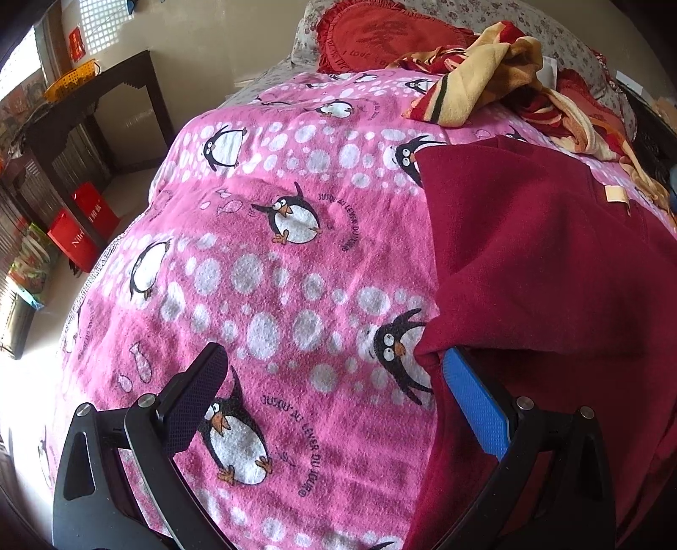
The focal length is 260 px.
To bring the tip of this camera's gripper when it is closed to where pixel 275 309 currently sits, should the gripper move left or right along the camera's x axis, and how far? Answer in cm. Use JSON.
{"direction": "left", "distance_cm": 3.2}

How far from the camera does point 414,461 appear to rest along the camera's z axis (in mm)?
104

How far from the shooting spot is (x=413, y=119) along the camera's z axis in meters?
0.192

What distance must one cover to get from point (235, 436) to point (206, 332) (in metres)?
0.059

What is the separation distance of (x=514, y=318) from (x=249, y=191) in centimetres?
19.0

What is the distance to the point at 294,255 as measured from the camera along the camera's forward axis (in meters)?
0.152

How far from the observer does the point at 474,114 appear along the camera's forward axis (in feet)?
0.643

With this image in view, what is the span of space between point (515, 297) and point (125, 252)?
11.28 inches

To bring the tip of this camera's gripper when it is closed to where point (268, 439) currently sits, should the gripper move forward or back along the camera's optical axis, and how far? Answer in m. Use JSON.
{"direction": "back", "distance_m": 0.023}

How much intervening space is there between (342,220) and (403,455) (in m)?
0.145

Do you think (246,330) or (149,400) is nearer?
(149,400)

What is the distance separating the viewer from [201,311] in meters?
0.134

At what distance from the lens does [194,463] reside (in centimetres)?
9.5

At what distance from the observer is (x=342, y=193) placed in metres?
0.178

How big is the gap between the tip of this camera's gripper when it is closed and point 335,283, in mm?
36

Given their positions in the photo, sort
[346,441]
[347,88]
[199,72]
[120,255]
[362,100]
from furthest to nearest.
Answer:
[199,72]
[347,88]
[362,100]
[120,255]
[346,441]

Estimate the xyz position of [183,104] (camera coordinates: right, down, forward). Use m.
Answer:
(-0.860, -0.977, 1.051)

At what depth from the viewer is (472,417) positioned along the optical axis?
75 mm

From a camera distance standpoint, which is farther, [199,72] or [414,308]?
[199,72]

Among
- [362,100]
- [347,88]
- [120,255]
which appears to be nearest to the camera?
[120,255]

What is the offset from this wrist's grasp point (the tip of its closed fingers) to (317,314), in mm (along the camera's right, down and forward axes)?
(-9, -15, 9)

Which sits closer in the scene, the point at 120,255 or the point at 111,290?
the point at 111,290

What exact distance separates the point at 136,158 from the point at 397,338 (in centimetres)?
207.8

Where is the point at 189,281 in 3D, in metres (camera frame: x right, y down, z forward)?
(-0.087, 0.003, 0.139)

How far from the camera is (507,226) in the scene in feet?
0.383

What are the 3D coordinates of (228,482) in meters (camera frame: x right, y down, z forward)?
(-0.054, 0.104, 0.093)

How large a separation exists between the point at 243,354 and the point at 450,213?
13.7cm
